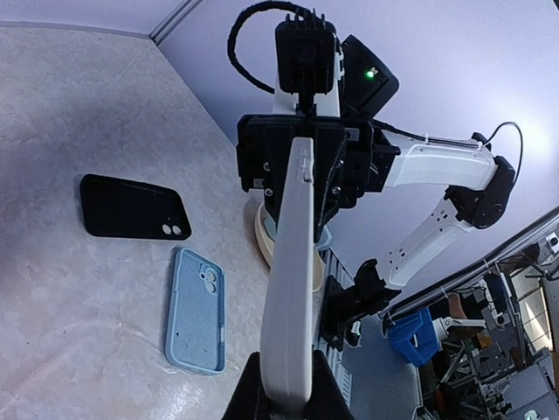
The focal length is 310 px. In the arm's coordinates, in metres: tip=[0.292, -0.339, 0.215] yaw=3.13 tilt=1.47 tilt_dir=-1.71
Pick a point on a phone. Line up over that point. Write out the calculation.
Phone: pixel (119, 207)
Where the gripper would land: (85, 416)
Offset right in the image: about -0.057 m (as if seen from straight overhead; perspective puts the point's pixel right of the landing spot)
Offset up in the image: about 0.218 m
Image right, in the arm's axes = (cos(yaw), sin(yaw)) = (cos(3.13), sin(3.13)) = (-1.000, 0.012)
Image up, in the arm's axes = (-sin(yaw), cos(yaw)) = (-0.012, -1.000)
Move = offset right * image right + offset up * image up = -0.057 * (-1.000, 0.012) + 0.218 * (-0.012, -1.000) = (0.054, -0.219) m
Target = tip + move = (0.292, -0.339) + (0.054, -0.219) = (0.346, -0.558) m
Distance to move = sqrt(0.054^2 + (-0.219)^2) = 0.226 m
Already lined up (within 0.02 m)? 0.226 >= 0.02, so no
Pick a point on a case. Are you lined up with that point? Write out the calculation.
Case: pixel (195, 345)
Where the gripper would land: (85, 416)
Offset right in the image: about 0.091 m
Offset up in the image: about 0.121 m
Image right, in the arm's axes = (cos(yaw), sin(yaw)) = (cos(3.13), sin(3.13)) = (-1.000, 0.012)
Image up, in the arm's axes = (-sin(yaw), cos(yaw)) = (-0.012, -1.000)
Move = offset right * image right + offset up * image up = 0.091 * (-1.000, 0.012) + 0.121 * (-0.012, -1.000) = (-0.092, -0.120) m
Target = tip + move = (0.292, -0.339) + (-0.092, -0.120) = (0.200, -0.459) m
Distance to move = sqrt((-0.092)^2 + (-0.120)^2) = 0.151 m
Lined up (within 0.02 m)? 0.151 >= 0.02, so no
